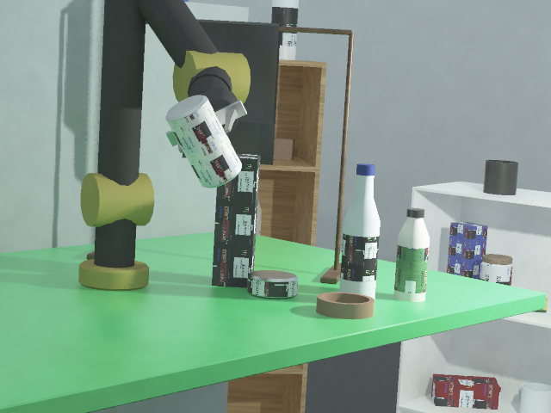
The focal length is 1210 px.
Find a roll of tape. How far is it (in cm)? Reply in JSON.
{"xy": [345, 305], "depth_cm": 188.4}
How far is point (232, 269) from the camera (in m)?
2.080
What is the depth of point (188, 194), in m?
2.618
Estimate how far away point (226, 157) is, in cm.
172.2
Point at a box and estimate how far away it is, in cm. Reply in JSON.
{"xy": [236, 225], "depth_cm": 207.0}
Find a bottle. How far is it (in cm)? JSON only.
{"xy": [411, 258], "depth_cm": 203.9}
